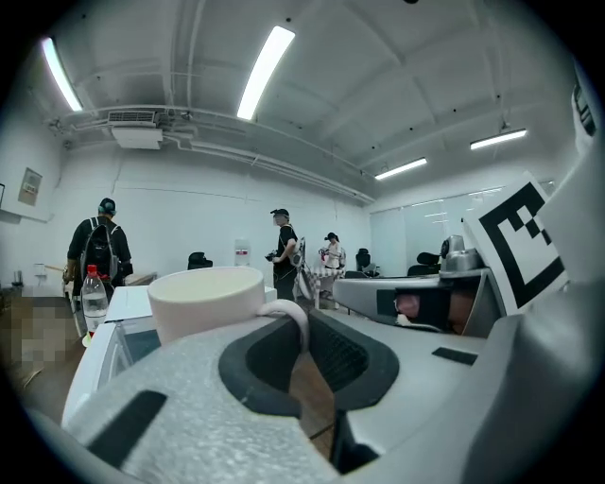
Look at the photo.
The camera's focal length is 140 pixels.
- Is the distance from the camera to the spot at pixel [393, 162] greater than the distance to the spot at pixel [319, 119]? Format: JSON
- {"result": true}
- Depth ordering question: the spot at pixel [251, 133] in front of the spot at pixel [413, 209] relative to the camera? Format: JSON
- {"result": true}
- what depth is the spot at pixel [296, 168] at
In metres, please. Format: JSON
- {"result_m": 2.53}
- Please tell me the depth of the spot at pixel [264, 161] as seen from the camera. In metres, please. Format: JSON
- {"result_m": 2.33}
- What's the distance to the spot at pixel [202, 219] from the camera position? In metres, please. Format: JSON
- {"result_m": 2.09}
- Please estimate how far the spot at pixel [251, 133] lies from the spot at pixel [202, 219]. In metres, please. Format: JSON
- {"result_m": 1.76}
